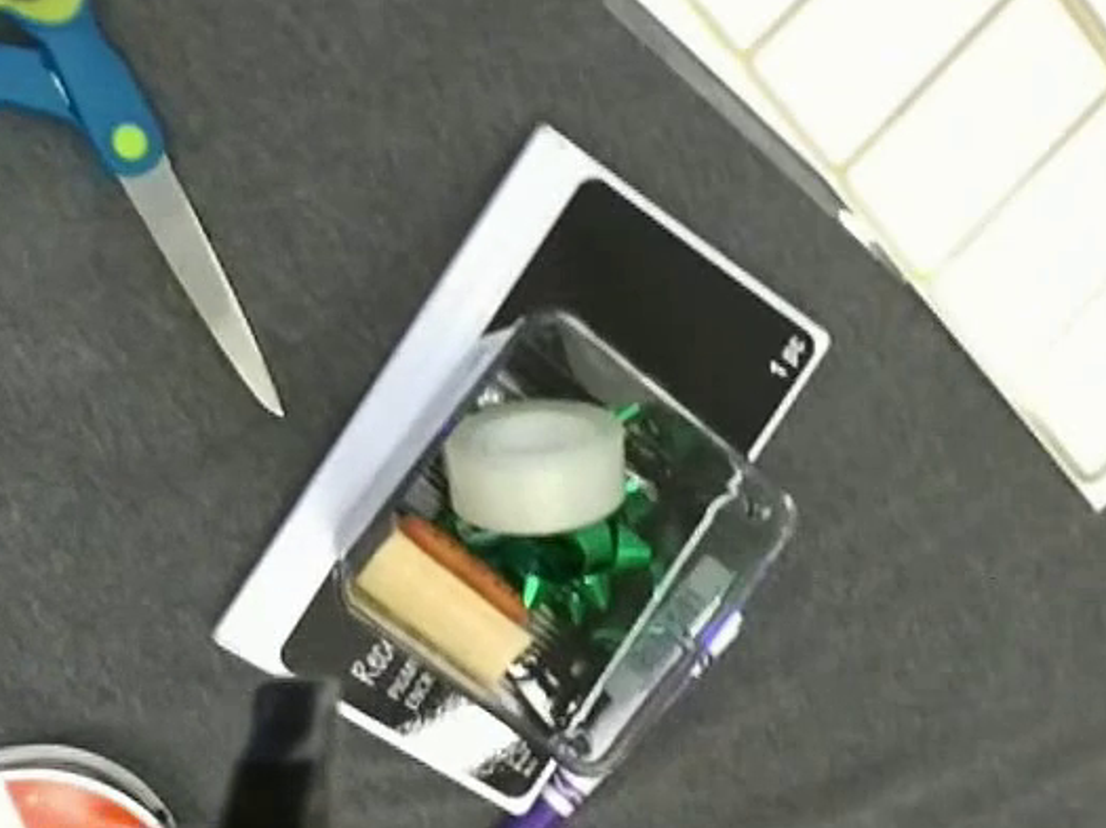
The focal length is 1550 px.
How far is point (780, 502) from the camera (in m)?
0.510
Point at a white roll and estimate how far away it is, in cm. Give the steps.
Location: (536, 451)
Edge pixels: (447, 468), (624, 468)
Apparent span = 624 − 447 = 177 px
Physical span ≈ 5.1 cm
Depth = focal length × physical span ÷ apparent span = 1550 × 5.1 ÷ 177 = 44.7 cm
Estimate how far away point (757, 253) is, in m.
0.519
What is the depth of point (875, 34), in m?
0.511
